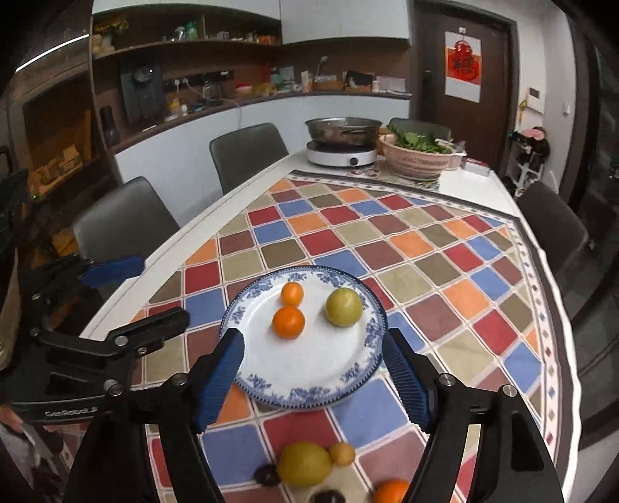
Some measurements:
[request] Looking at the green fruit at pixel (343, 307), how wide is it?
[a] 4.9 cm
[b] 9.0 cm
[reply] a
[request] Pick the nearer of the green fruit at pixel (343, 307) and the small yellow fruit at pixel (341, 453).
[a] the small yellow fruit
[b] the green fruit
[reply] a
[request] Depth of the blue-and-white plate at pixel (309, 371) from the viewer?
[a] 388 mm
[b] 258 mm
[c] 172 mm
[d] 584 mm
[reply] b
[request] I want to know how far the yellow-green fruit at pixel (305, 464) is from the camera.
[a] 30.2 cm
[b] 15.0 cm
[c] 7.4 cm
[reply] b
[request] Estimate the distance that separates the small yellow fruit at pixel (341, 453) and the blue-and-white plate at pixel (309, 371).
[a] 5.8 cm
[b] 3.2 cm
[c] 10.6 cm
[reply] c
